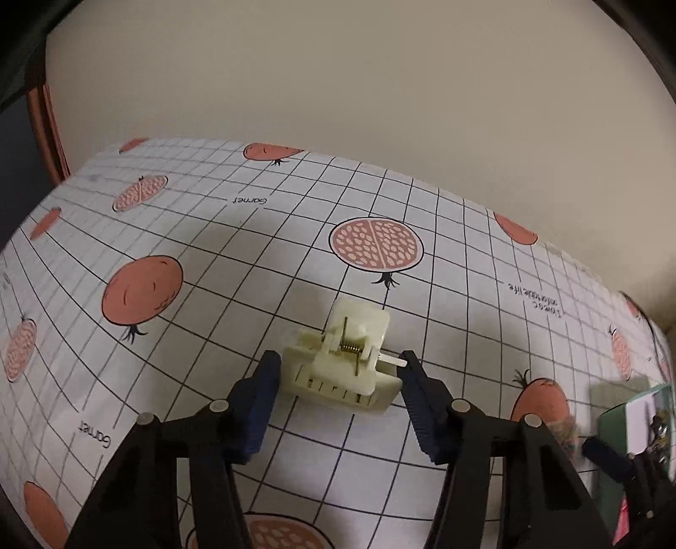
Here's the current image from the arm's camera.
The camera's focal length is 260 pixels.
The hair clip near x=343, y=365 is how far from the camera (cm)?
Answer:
Approximately 8.8 cm.
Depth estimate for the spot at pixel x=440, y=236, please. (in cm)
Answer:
Depth: 20.5 cm.
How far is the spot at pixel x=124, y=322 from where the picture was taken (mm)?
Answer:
I'd say 127 mm.
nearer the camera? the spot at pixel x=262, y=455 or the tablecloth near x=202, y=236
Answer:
That's the spot at pixel x=262, y=455.
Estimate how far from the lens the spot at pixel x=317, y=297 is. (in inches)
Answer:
That's 6.1 in.
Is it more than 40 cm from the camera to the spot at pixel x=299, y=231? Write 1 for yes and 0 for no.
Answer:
0
